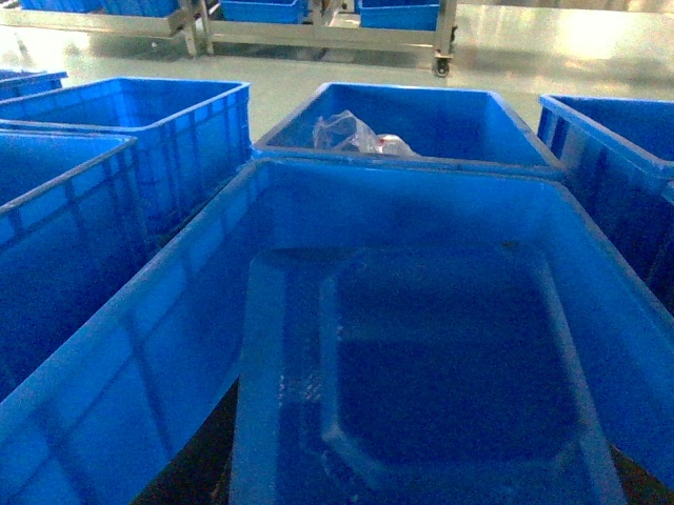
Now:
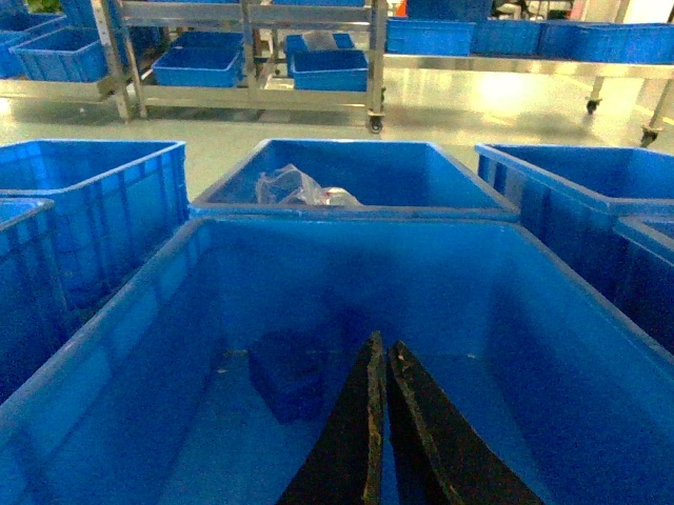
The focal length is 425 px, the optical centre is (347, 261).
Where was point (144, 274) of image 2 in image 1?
[213, 206]
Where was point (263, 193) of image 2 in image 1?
[320, 137]
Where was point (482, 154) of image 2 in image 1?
[545, 106]
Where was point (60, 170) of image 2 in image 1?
[138, 108]
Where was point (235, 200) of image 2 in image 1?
[293, 143]
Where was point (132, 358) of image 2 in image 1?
[202, 274]
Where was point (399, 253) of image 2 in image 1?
[441, 203]
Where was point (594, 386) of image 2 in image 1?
[599, 336]
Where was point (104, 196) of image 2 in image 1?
[178, 134]
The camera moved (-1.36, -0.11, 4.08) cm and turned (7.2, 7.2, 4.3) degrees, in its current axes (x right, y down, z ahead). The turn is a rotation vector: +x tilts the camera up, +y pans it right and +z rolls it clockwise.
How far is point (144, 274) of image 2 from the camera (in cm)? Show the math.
Match in image 1: (213, 206)
Lens distortion: small
Without the rotation = (213, 206) rotated by (-7.2, -7.2, -4.3) degrees = (151, 271)
Disparity in x = 151 − 144 = 7 px, too small to triangulate
Depth ≈ 30.1 cm
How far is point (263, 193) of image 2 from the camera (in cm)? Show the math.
Match in image 1: (320, 137)
Lens distortion: small
Without the rotation = (320, 137) rotated by (-7.2, -7.2, -4.3) degrees = (260, 196)
Disparity in x = 260 − 263 = -3 px, too small to triangulate
Depth ≈ 68.6 cm
